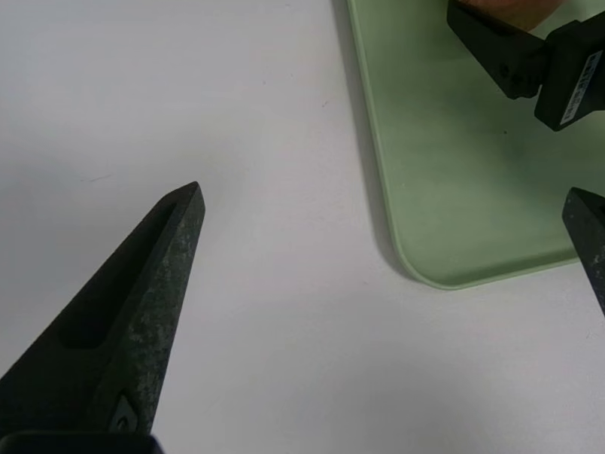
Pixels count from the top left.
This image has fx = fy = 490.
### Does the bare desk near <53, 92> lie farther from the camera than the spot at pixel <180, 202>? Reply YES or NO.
YES.

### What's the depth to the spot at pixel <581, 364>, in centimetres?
About 29.0 cm.

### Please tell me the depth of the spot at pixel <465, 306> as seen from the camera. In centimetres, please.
About 28.3 cm.

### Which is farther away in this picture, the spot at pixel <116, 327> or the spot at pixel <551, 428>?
The spot at pixel <551, 428>.

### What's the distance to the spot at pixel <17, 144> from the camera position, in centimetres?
About 25.7 cm.

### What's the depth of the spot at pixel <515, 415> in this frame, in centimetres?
About 28.3 cm.

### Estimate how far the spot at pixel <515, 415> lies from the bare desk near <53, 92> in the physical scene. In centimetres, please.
About 31.7 cm.

